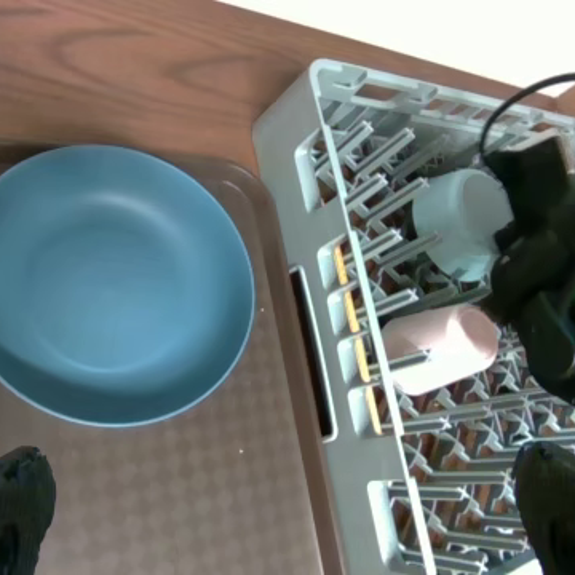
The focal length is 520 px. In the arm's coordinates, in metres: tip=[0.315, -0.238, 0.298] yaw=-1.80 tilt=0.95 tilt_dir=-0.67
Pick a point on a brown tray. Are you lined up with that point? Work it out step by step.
Brown tray: at (192, 494)
Where the gripper would land if it went straight down: (37, 481)
Error right in the image ≈ 0.107 m
Error up in the image ≈ -0.007 m
Image right, in the arm's axes = (cos(yaw), sin(yaw)) = (cos(-1.80), sin(-1.80)) = (-0.227, -0.974)
Image up, in the arm's axes = (-sin(yaw), cos(yaw)) = (0.974, -0.227)
Move = error right · image right + error up · image up = 0.107 · (-0.227, -0.974) + (-0.007) · (0.974, -0.227) = (-0.031, -0.103) m
Target = tip + move = (0.315, -0.238) + (-0.031, -0.103) = (0.284, -0.341) m
Length of the move = √((-0.031)² + (-0.103)²) = 0.108 m
Lined up (within 0.02 m)? 0.108 ≥ 0.02, so no
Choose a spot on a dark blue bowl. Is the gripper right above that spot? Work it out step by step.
Dark blue bowl: at (104, 285)
Where the gripper would land if it went straight down: (37, 481)
Error right in the image ≈ 0.024 m
Error up in the image ≈ 0.142 m
Image right, in the arm's axes = (cos(yaw), sin(yaw)) = (cos(-1.80), sin(-1.80)) = (-0.227, -0.974)
Image up, in the arm's axes = (-sin(yaw), cos(yaw)) = (0.974, -0.227)
Move = error right · image right + error up · image up = 0.024 · (-0.227, -0.974) + 0.142 · (0.974, -0.227) = (0.133, -0.056) m
Target = tip + move = (0.315, -0.238) + (0.133, -0.056) = (0.448, -0.294) m
Length of the move = √(0.133² + (-0.056)²) = 0.144 m
Lined up (within 0.02 m)? 0.144 ≥ 0.02, so no
